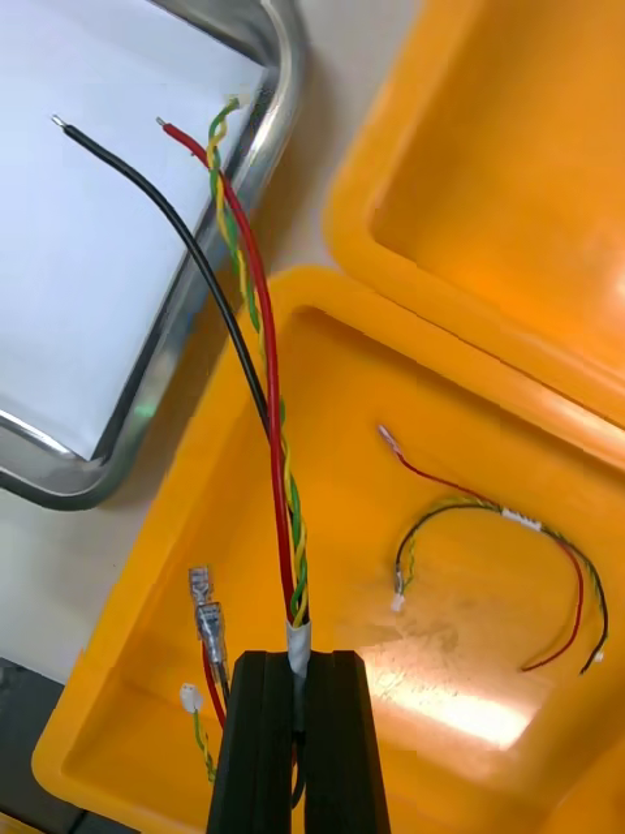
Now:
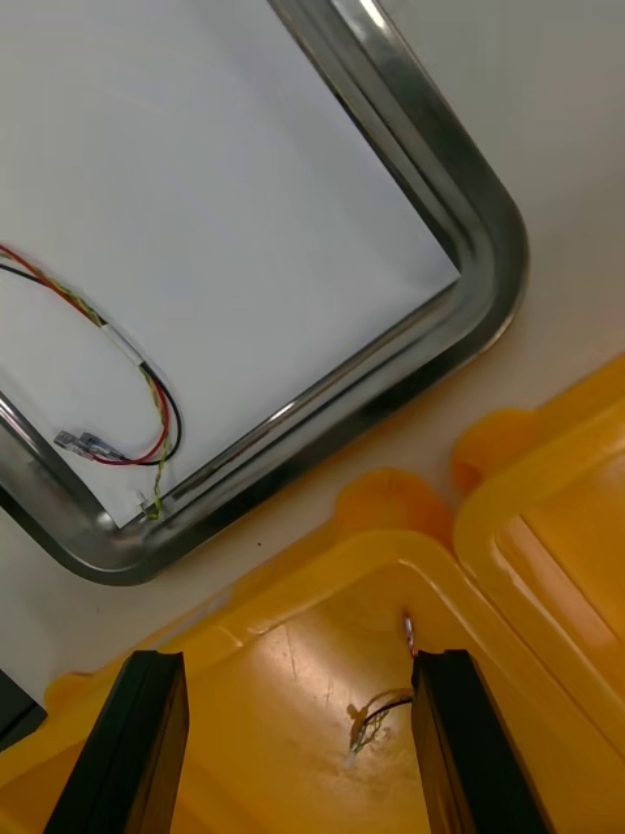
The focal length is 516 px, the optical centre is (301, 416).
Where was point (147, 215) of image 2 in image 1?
out of view
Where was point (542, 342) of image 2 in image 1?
[366, 101]
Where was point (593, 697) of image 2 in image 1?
[542, 362]
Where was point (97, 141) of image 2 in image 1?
out of view
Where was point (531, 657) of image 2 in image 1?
[465, 345]
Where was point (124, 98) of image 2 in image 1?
out of view
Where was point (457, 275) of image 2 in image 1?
[264, 73]
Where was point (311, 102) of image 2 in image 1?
out of view
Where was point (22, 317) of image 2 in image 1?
out of view
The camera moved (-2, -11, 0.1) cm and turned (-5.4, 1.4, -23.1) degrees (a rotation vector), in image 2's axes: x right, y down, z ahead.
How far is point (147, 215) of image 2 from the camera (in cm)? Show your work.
Match in image 1: out of view, so can't triangulate
Estimated depth: about 22.0 cm
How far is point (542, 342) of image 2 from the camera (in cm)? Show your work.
Match in image 1: (366, 101)
Lens distortion: small
Without the rotation = (366, 101) rotated by (5.4, -1.4, 23.1) degrees = (492, 86)
Disparity in y = 86 - 342 = -256 px
Pixels from centre = 86 - 416 = -330 px
Depth = (focal length * move down - pixels from centre * move ahead) / disparity = (516 * (-11) - (-330) * 0.1) / (-256) = (-5676 - (-33)) / (-256) = -5643 / (-256) = 22.0 cm
